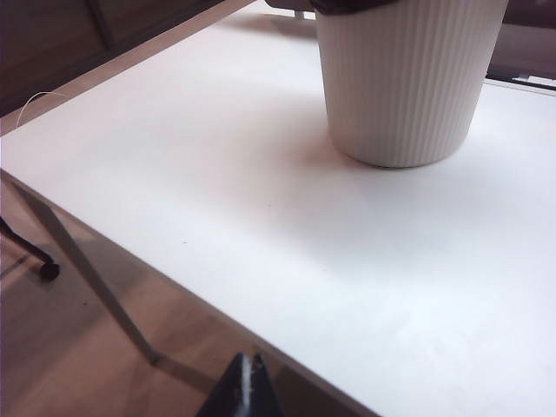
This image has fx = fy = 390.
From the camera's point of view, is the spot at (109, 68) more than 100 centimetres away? Yes.
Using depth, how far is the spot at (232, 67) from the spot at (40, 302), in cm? They're about 116.1 centimetres apart.
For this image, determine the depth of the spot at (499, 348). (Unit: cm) The spot at (499, 348) sits about 33.2 centimetres away.
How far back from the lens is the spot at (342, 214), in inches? It's roughly 18.5 inches from the lens.
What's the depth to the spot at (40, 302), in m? It's 1.417 metres away.
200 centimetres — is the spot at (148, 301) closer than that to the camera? Yes.
